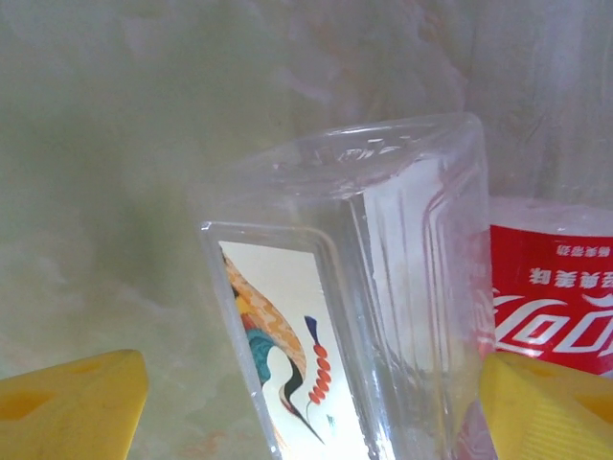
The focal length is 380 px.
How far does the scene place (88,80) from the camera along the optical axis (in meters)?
0.091

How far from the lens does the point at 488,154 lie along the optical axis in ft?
0.516

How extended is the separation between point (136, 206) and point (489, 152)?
0.452 ft

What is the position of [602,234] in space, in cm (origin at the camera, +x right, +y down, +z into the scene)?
(8.1, 0.1, 10.2)

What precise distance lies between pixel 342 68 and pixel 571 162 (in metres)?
0.138

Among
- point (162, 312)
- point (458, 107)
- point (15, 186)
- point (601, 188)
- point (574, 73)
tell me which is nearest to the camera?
point (15, 186)

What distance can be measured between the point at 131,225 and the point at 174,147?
2.4 cm

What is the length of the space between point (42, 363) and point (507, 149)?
0.184 m

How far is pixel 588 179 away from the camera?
196 mm

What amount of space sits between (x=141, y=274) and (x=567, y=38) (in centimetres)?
19.6

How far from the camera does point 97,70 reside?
9.1 centimetres

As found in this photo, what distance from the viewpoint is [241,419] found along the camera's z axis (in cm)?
13.3

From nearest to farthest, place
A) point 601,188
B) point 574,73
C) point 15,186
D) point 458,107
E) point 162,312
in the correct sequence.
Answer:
point 15,186
point 162,312
point 458,107
point 574,73
point 601,188

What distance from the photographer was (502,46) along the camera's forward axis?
147mm

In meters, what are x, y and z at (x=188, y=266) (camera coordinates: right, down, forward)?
(-0.035, 0.011, 0.112)

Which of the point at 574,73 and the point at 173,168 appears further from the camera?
the point at 574,73

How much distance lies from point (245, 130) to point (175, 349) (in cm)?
7.0

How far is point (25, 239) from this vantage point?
92 millimetres

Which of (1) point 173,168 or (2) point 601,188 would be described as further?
(2) point 601,188

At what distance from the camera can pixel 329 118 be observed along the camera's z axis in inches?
4.78

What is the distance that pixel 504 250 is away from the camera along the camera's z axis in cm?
11.0

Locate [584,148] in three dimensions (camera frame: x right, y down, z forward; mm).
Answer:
(140, -41, 188)

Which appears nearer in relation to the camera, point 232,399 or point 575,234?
point 575,234
